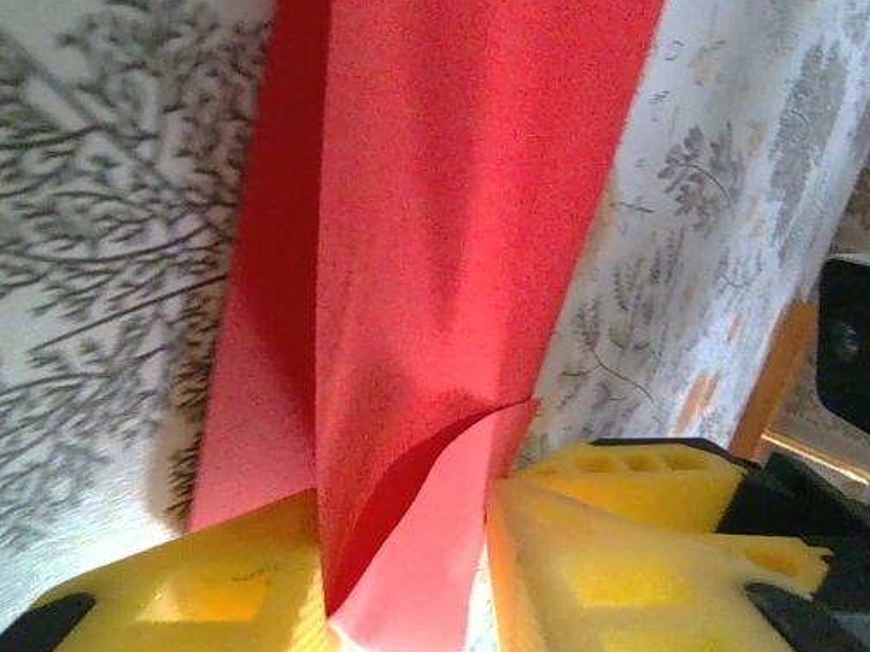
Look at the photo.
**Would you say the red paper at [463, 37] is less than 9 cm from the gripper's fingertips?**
Yep

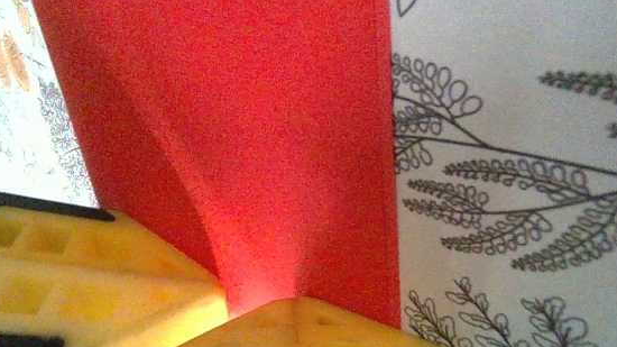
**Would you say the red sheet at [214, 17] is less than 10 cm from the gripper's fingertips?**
Yep

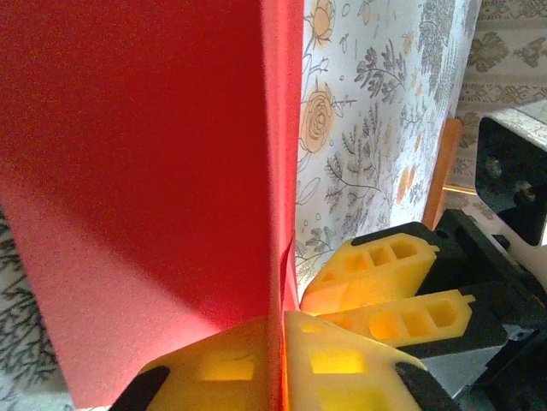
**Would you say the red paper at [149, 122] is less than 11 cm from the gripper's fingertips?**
Yep

